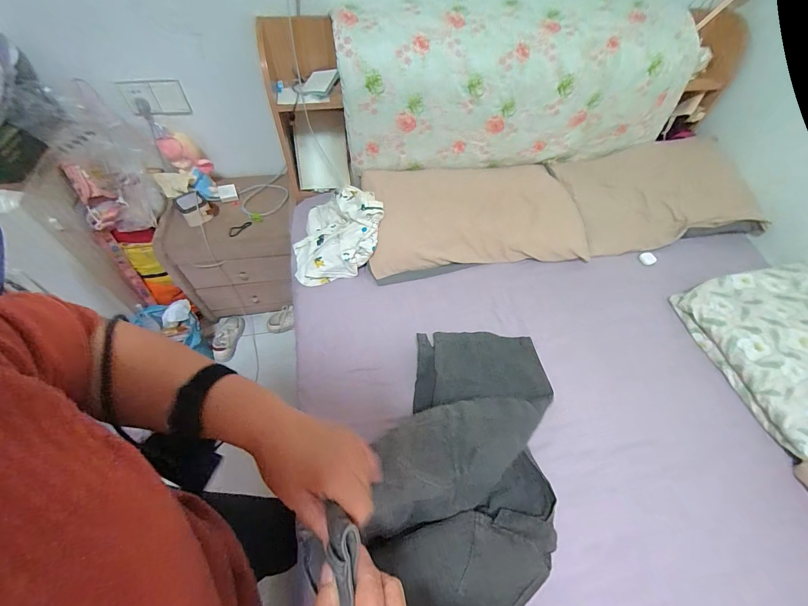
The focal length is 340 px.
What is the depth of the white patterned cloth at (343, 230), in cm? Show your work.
Edges: (345, 186), (345, 278)
True span ≈ 27.6 cm
Span in the image = 278 - 186 = 92 px
Depth = focal length · true span / span in the image = 340 · 27.6 / 92 = 102.0 cm
